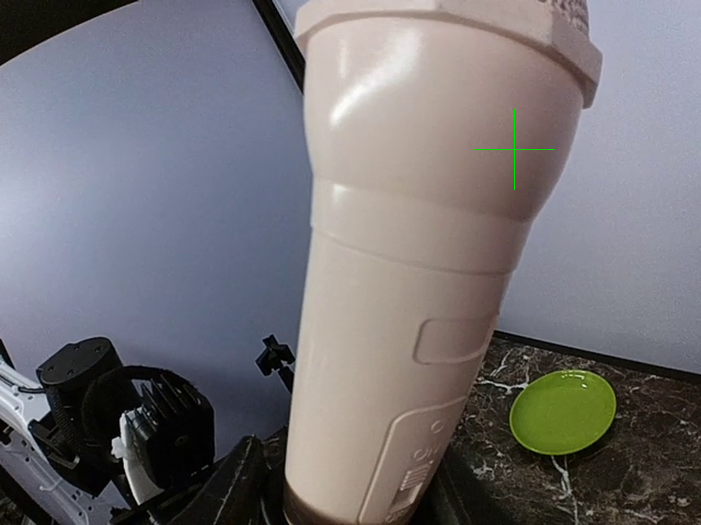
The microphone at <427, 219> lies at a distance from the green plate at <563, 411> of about 517mm.
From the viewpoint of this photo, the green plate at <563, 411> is 422mm away.
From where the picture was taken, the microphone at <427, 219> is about 49mm away.
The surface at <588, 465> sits 335mm from the camera.
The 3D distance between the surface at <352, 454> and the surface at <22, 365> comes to 760mm.
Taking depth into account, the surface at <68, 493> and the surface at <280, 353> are 377mm apart.
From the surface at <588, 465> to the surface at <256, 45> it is 931mm.
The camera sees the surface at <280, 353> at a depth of 514mm.
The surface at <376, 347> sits 55mm from the camera.
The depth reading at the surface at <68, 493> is 347mm.
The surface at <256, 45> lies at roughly 702mm from the camera.
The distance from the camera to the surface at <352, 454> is 62mm.
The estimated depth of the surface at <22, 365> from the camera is 507mm.
